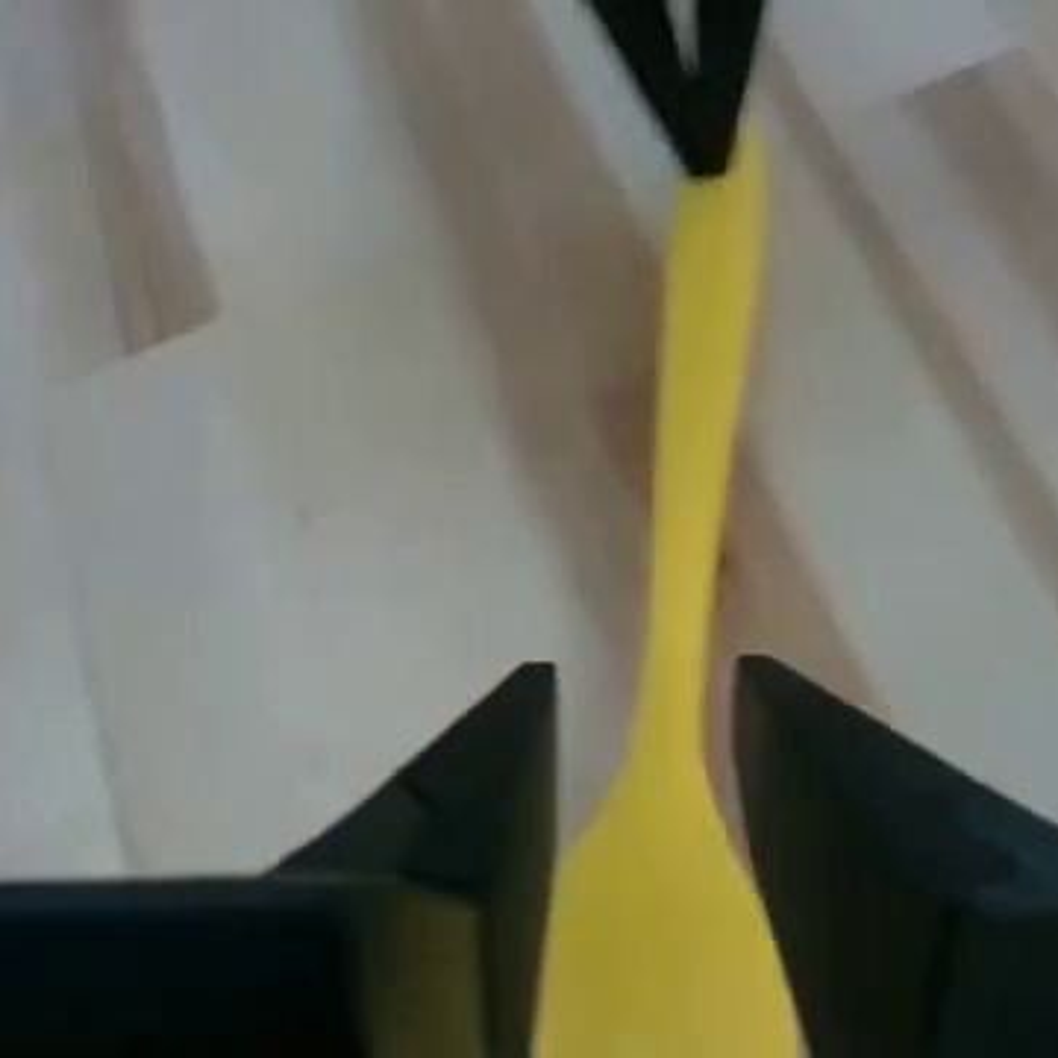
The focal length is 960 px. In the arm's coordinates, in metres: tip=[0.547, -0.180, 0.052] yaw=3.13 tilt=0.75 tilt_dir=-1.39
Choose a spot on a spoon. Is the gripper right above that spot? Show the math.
Spoon: pixel (697, 383)
Going straight down, the gripper lands at: (686, 767)
Gap right in the picture ~ 0.006 m
Gap up in the picture ~ 0.070 m
Picture right, in the arm's axes = (cos(yaw), sin(yaw)) = (cos(3.13), sin(3.13)) = (-1.000, 0.012)
Picture up, in the arm's axes = (-sin(yaw), cos(yaw)) = (-0.012, -1.000)
Move = gap right * picture right + gap up * picture up = 0.006 * (-1.000, 0.012) + 0.070 * (-0.012, -1.000) = (-0.007, -0.070) m
Target = tip + move = (0.547, -0.180) + (-0.007, -0.070) = (0.540, -0.250) m
Length of the move = sqrt((-0.007)**2 + (-0.070)**2) = 0.070 m
Lined up (within 0.02 m)? 0.070 >= 0.02, so no
